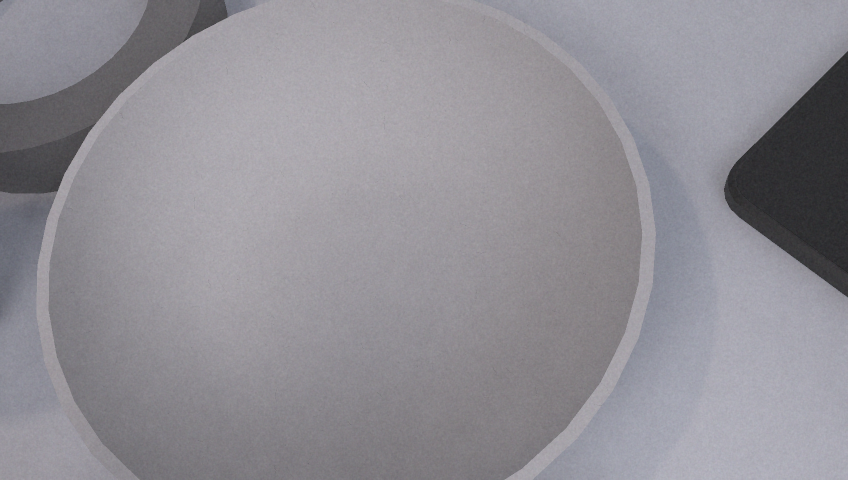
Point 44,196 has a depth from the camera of 26.7 cm.
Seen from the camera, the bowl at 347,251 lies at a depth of 24.3 cm.
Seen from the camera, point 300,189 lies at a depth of 25.3 cm.
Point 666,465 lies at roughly 21.3 cm from the camera.
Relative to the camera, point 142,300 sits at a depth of 22.9 cm.
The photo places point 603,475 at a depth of 21.3 cm.
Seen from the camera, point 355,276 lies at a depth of 23.9 cm.
